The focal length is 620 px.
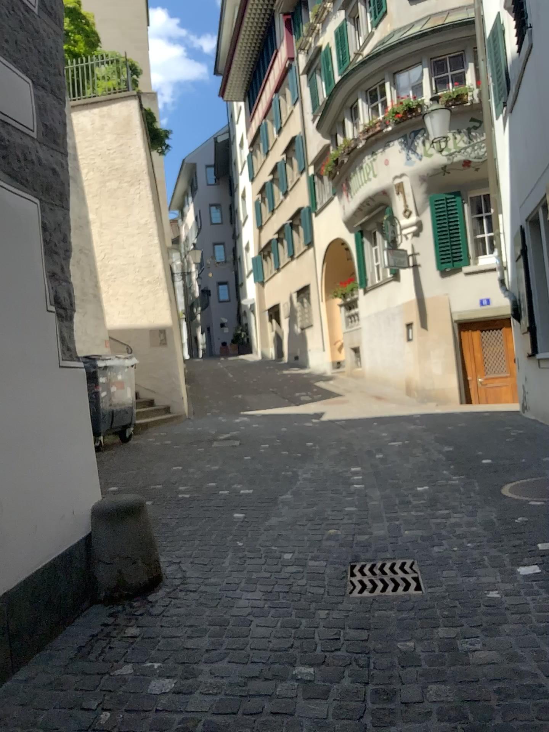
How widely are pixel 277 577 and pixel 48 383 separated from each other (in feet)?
5.09

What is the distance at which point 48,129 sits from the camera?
10.4 feet

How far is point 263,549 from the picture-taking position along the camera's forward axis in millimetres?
3754

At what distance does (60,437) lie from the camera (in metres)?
3.05

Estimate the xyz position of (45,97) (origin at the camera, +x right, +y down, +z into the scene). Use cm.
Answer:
(-119, -138, 319)

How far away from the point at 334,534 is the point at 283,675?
1.66 metres

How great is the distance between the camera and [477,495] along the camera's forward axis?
4594 mm

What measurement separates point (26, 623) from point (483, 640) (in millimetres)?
1882

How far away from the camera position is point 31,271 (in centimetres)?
290

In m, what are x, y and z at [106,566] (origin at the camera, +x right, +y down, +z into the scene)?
(-0.86, 1.02, 3.12)

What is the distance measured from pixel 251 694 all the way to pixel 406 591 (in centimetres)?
108

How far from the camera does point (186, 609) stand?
2947 mm

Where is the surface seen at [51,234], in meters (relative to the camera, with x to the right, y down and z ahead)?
(-1.14, -0.66, 3.14)

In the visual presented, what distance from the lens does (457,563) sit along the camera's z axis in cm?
333

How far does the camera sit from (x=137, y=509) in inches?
130

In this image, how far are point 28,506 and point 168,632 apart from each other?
83cm

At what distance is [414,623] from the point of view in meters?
2.66
